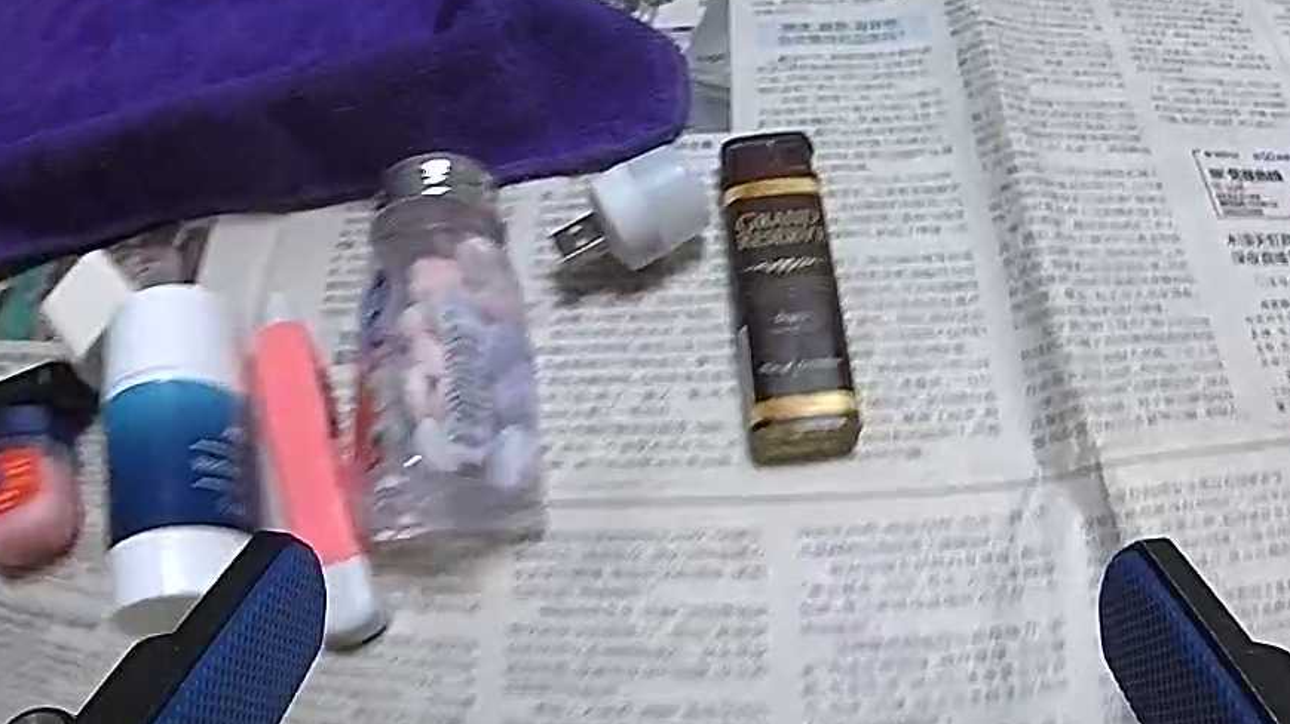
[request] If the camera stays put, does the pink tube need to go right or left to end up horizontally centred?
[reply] right
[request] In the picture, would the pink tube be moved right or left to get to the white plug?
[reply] right
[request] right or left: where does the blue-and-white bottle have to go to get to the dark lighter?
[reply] right
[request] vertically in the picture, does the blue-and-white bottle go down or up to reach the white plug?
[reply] up
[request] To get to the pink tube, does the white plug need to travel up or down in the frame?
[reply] down
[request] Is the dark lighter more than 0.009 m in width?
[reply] yes
